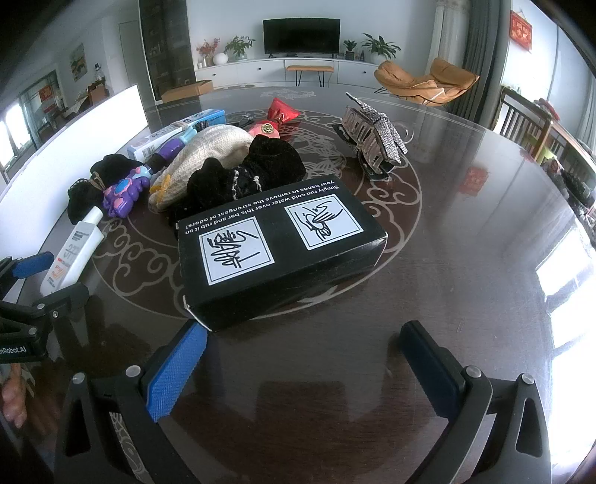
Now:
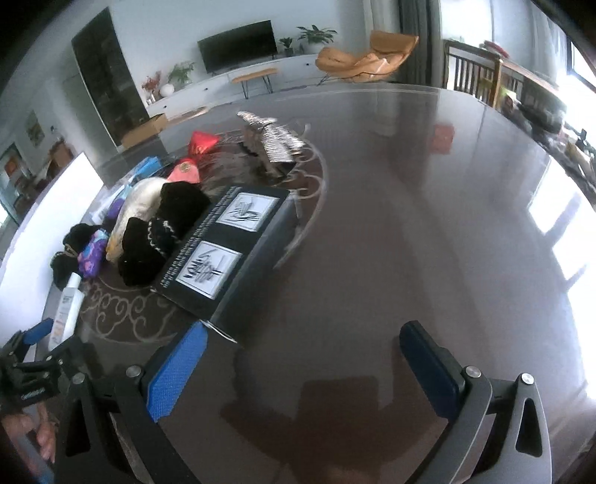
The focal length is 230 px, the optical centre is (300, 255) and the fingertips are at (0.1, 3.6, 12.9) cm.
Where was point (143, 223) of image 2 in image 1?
[223, 170]
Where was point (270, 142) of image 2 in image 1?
[386, 135]
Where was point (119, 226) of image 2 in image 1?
[179, 166]
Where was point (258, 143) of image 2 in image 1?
[365, 132]
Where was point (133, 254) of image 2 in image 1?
[203, 202]
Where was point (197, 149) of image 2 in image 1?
[280, 116]
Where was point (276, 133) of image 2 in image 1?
[390, 130]
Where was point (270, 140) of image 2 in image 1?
[386, 135]
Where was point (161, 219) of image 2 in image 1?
[250, 172]
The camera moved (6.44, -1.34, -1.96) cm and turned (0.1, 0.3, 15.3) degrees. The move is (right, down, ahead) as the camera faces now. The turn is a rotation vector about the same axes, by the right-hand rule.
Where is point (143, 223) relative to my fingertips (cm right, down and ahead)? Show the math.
Same point in image 1: (223, 170)
Lens distortion: too large to triangulate
Estimated depth ≈ 15.0 cm
Right of the camera ≈ -12.4 cm
Down from the camera ≈ -2.6 cm
From the fingertips = (right, down, depth) − fingertips = (-12.4, -2.6, 15.0) − (0.1, 3.6, 12.9) = (-12.5, -6.2, 2.1) cm
Would closing now pinch that exact spot? no
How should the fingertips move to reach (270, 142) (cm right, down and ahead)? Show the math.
Same point in image 1: (386, 135)
Lens distortion: too large to triangulate
Estimated depth ≈ 18.9 cm
Right of the camera ≈ -2.7 cm
Down from the camera ≈ -10.3 cm
From the fingertips = (right, down, depth) − fingertips = (-2.7, -10.3, 18.9) − (0.1, 3.6, 12.9) = (-2.8, -13.9, 6.0) cm
Would closing now pinch that exact spot? no
